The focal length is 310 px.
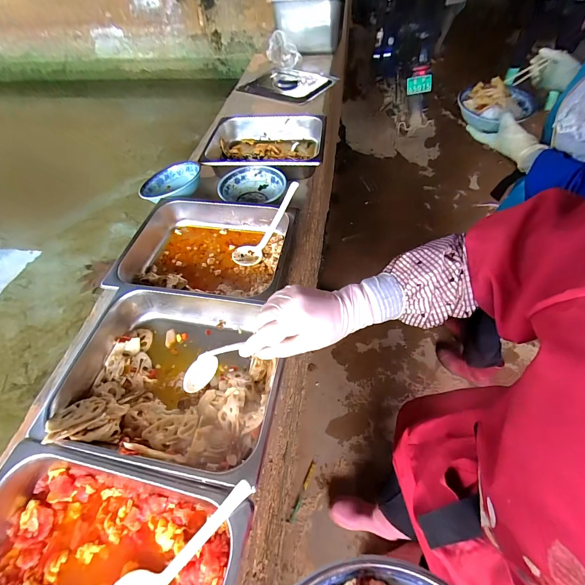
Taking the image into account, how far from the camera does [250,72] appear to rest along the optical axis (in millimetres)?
1450

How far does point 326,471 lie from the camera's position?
1.191 meters

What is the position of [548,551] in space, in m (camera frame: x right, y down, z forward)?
(0.149, 0.150, 0.180)

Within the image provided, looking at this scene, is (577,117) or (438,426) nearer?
(438,426)

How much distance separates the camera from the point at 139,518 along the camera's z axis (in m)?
0.388

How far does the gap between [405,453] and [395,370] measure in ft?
3.336

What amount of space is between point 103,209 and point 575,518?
1.960 m

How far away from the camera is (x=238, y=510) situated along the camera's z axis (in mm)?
345

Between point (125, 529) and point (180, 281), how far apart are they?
0.375 metres

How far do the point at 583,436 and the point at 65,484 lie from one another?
54.8 centimetres

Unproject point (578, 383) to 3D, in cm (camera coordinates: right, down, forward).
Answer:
(16.5, 5.3, 17.9)

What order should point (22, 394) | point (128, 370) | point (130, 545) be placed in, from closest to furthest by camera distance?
point (130, 545), point (128, 370), point (22, 394)

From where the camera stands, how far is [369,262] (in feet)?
6.448

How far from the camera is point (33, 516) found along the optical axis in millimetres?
391

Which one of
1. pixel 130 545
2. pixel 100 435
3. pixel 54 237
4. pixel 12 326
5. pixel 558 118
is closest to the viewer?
pixel 130 545

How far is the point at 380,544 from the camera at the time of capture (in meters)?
1.026

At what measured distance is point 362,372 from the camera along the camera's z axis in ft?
4.870

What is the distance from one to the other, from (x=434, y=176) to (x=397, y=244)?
0.883 meters

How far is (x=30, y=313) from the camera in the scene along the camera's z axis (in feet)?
4.288

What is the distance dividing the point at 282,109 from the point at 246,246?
2.709ft

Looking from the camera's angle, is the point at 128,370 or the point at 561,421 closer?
the point at 561,421

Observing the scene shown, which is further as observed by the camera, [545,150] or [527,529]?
[545,150]

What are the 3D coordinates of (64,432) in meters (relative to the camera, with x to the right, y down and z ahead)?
(-0.300, 0.184, 0.408)
